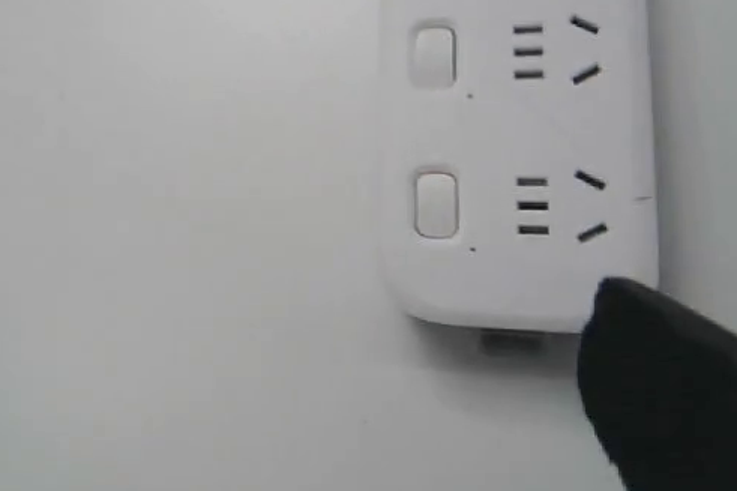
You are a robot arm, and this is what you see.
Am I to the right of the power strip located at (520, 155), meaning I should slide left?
No
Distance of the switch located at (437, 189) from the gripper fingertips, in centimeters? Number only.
9.8
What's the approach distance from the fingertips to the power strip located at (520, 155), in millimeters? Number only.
87
